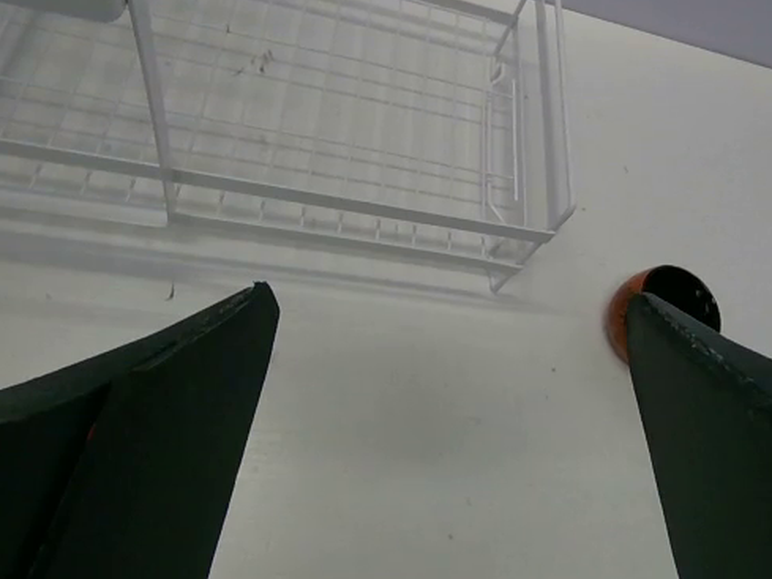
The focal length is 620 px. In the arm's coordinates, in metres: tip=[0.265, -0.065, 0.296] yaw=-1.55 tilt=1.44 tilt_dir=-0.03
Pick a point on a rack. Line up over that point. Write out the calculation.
Rack: pixel (182, 68)
Going straight down, the gripper lands at: (302, 482)
Error right in the image ≈ -0.140 m
Error up in the image ≈ 0.300 m
Image right, in the arm's axes = (cos(yaw), sin(yaw)) = (cos(-1.55), sin(-1.55)) = (0.021, -1.000)
Image up, in the arm's axes = (-sin(yaw), cos(yaw)) = (1.000, 0.021)
Move = error right · image right + error up · image up = -0.140 · (0.021, -1.000) + 0.300 · (1.000, 0.021) = (0.297, 0.146) m
New position = tip + move = (0.265, -0.065) + (0.297, 0.146) = (0.562, 0.081) m
Distance to move = √(0.297² + 0.146²) = 0.331 m
Lined up before moving (within 0.02 m)? 0.331 ≥ 0.02, so no
